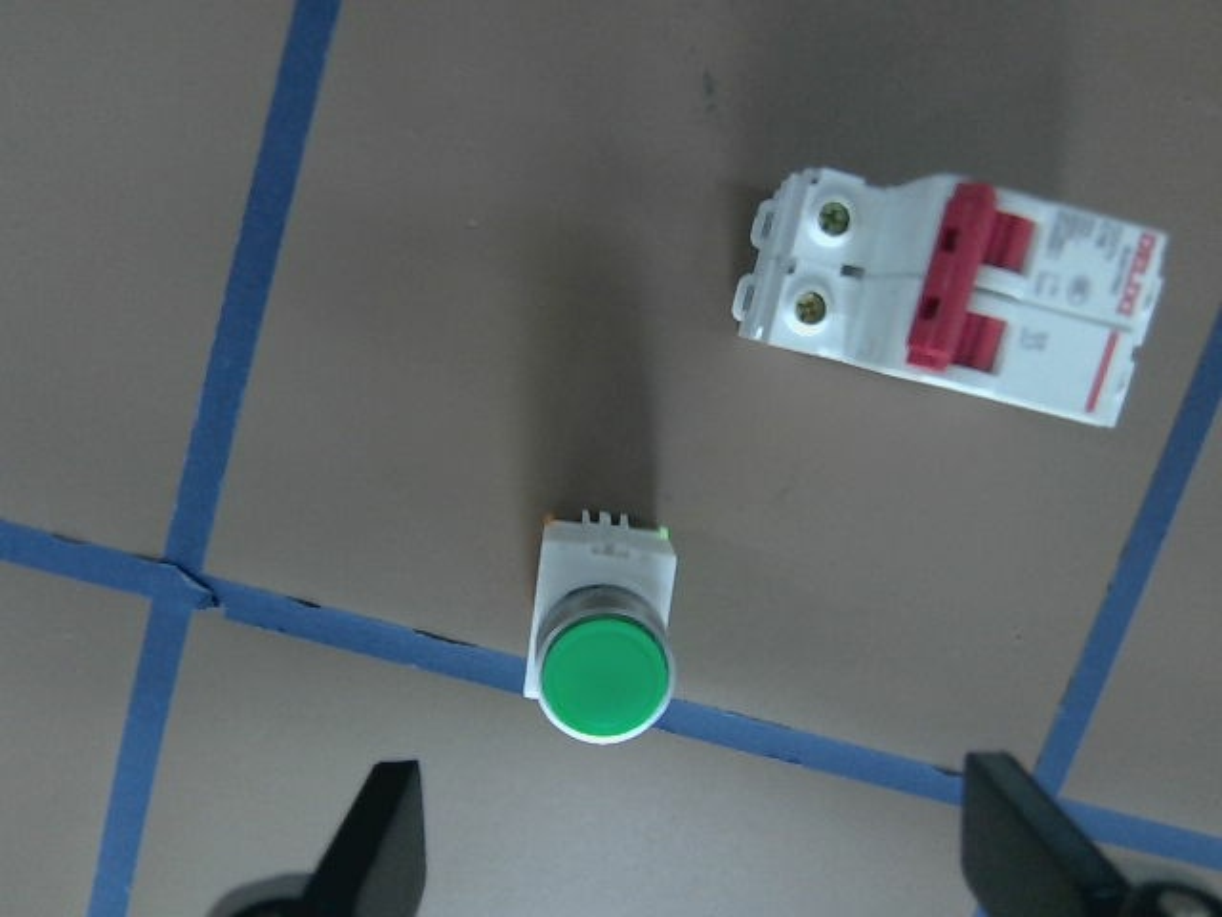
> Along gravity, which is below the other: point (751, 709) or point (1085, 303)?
point (751, 709)
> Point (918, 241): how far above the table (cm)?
6
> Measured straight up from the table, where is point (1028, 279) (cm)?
6
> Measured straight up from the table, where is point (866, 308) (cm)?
5
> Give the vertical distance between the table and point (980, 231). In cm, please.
7
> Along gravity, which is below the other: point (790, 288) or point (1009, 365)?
point (790, 288)
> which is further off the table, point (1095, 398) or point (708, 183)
point (1095, 398)
